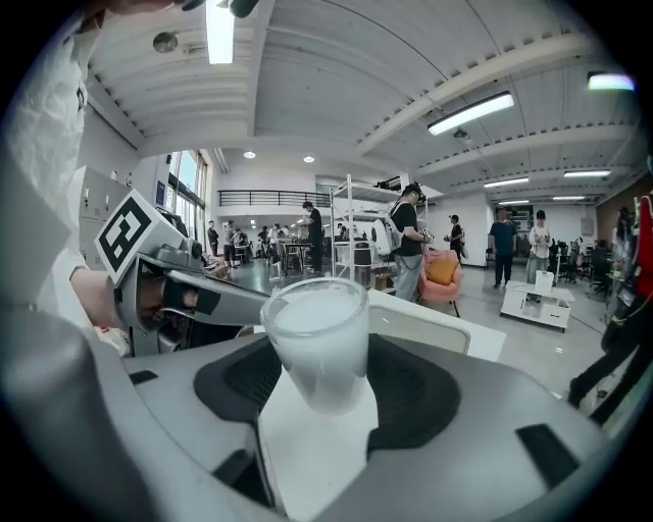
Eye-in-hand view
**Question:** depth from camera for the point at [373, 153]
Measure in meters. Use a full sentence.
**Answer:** The estimated depth of the point at [373, 153] from the camera is 2.830m.

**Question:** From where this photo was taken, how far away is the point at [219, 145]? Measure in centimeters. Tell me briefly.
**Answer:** The camera is separated from the point at [219, 145] by 177.9cm.

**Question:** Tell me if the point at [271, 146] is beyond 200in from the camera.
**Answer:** No

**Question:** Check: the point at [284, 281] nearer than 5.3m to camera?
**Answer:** Yes

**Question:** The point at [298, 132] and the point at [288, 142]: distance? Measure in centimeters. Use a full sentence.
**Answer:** In the real scene, the point at [298, 132] and the point at [288, 142] are separated by 28.9cm, point to point.

